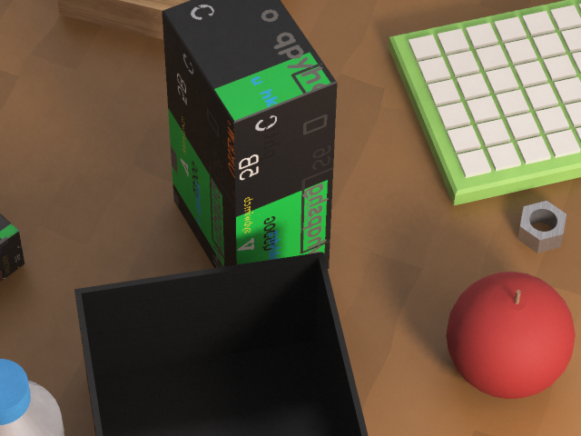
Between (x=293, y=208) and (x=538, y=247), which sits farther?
(x=538, y=247)

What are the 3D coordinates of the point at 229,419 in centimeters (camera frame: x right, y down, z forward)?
(-3.4, 11.1, 108.2)

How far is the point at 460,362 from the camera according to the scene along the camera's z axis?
1.07m

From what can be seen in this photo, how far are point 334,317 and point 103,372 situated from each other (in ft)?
0.50

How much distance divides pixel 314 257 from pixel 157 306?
0.09 m

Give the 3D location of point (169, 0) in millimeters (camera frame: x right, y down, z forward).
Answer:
(-78, -141, 1265)

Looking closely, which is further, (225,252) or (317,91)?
(225,252)

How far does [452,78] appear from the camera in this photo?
3.984 feet

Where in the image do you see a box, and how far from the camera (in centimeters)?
(249, 130), 100.3 centimeters

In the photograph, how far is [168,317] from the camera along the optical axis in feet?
3.49

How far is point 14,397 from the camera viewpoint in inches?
37.22

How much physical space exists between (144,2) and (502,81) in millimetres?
230

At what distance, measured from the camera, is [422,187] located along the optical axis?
118.2 cm

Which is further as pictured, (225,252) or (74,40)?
(74,40)

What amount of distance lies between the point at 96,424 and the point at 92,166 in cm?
24.6

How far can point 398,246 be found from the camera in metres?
1.16

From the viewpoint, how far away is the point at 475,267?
114.7 cm

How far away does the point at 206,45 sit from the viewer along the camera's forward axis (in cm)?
102.2
